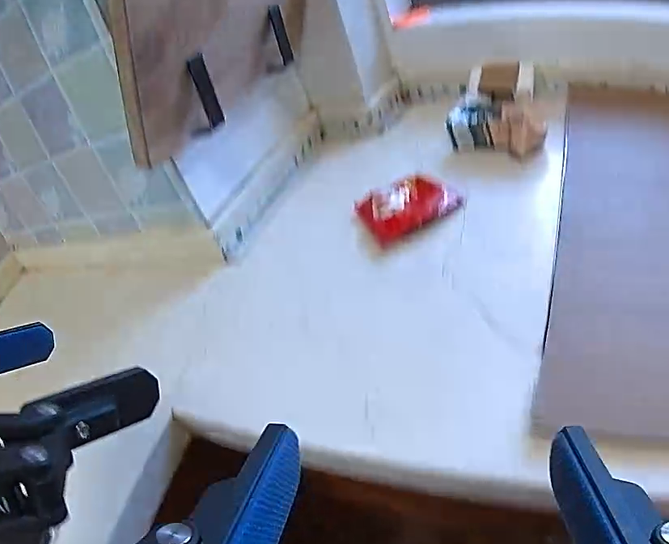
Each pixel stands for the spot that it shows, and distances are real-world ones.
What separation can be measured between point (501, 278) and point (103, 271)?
1.845 feet

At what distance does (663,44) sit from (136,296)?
826 mm

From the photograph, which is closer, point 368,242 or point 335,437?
point 335,437

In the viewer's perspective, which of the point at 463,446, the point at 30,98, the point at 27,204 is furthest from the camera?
the point at 27,204

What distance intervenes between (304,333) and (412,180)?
23.5 cm

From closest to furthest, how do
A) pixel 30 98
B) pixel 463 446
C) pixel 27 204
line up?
pixel 463 446 → pixel 30 98 → pixel 27 204

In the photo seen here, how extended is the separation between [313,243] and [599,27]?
520 millimetres

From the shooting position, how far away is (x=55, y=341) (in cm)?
63.6

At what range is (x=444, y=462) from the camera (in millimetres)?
364

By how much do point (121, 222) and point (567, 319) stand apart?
1.828ft

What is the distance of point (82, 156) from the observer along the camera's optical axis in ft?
1.88

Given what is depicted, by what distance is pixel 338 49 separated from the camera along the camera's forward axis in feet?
2.14

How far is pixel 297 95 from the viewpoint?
0.71m

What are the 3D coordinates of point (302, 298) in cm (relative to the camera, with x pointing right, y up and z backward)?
(-3.5, -2.8, -54.1)

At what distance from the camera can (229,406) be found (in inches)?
18.42

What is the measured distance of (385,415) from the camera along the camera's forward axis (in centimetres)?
41.1

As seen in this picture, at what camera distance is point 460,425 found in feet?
1.25

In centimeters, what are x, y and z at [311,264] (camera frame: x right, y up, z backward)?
(-2.6, 0.9, -57.4)

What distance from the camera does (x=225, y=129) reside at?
1.908ft

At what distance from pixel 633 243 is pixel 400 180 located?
0.30m

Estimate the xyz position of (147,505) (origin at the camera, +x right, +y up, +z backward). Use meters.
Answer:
(-0.187, -0.215, -0.425)

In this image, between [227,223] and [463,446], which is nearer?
[463,446]

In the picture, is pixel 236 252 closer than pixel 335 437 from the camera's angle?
No
